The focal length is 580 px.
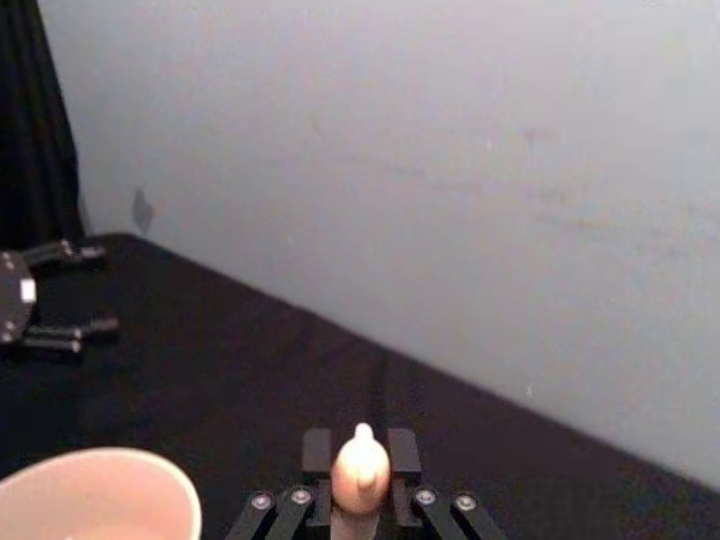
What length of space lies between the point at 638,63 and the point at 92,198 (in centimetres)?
86.9

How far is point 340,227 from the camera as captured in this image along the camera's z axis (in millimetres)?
571

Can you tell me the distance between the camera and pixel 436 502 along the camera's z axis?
0.14m

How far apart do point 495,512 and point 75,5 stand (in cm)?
83.3

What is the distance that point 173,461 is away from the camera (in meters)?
0.43

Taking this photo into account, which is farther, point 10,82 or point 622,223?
point 10,82

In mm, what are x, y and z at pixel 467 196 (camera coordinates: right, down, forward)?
(85, -58, 460)

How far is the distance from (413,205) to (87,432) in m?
0.33

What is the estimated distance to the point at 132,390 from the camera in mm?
511

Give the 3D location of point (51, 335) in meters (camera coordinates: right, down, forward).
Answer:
(-0.203, 0.043, 0.369)

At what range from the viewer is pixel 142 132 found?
2.538ft

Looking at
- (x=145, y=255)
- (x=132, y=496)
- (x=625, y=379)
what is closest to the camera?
(x=132, y=496)

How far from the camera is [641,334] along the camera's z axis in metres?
0.40

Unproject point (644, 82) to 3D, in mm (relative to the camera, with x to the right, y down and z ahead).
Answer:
(170, -112, 350)

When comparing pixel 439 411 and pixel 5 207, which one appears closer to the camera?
pixel 439 411

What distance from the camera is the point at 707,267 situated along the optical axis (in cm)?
35.9

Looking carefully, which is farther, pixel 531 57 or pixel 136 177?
pixel 136 177

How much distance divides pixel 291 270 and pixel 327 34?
0.26 metres

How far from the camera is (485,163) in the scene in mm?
439

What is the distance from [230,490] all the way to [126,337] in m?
0.26

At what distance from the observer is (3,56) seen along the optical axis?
33.18 inches

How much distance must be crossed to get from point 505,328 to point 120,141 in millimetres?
630

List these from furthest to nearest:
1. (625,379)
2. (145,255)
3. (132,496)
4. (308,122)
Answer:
(145,255)
(308,122)
(625,379)
(132,496)
